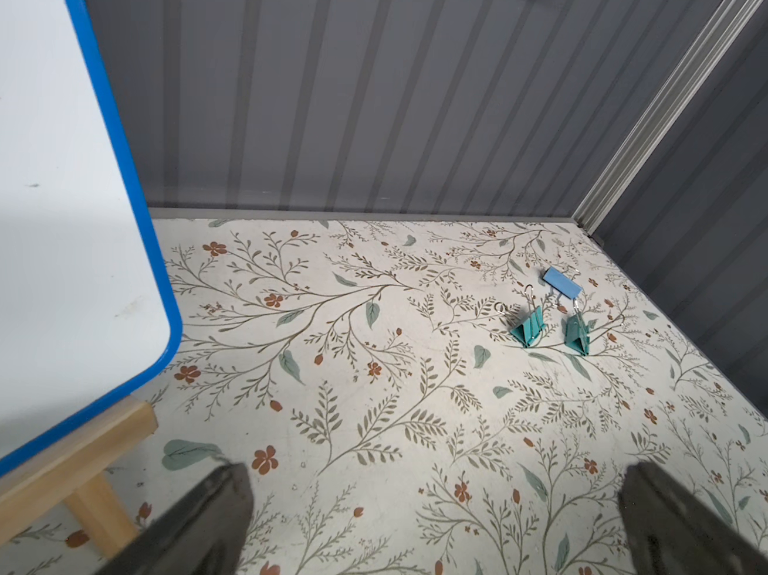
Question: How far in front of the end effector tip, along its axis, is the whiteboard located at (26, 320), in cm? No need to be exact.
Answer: Around 6 cm forward.

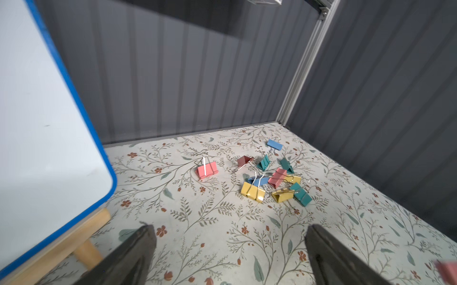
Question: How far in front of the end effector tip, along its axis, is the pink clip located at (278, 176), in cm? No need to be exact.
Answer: Around 26 cm forward.

